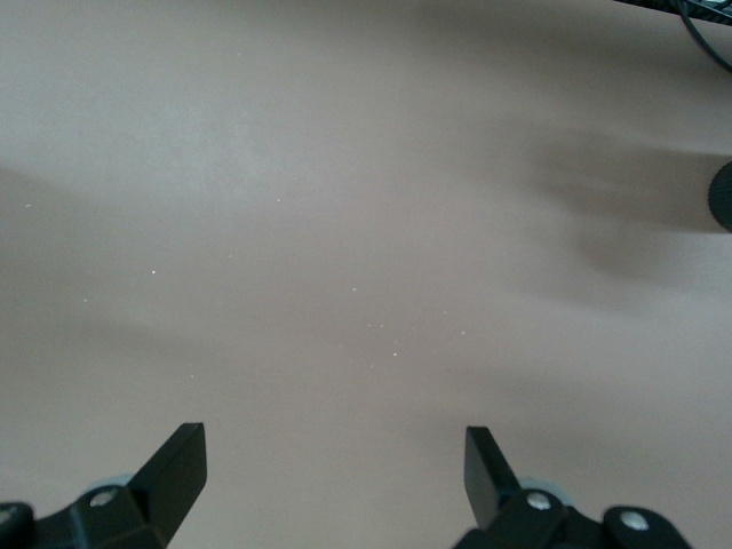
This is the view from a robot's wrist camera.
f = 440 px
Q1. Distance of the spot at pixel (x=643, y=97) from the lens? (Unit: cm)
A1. About 53.9 cm from the camera.

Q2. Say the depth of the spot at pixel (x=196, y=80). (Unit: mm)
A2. Around 559 mm.

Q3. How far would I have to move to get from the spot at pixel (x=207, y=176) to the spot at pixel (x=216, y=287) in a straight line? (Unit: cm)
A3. Somewhere around 14.4 cm.

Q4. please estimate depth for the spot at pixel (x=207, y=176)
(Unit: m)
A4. Close to 0.568 m.

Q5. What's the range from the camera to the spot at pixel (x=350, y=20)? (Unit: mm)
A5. 546 mm, roughly.

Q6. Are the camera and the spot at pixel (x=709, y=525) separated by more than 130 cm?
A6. No.

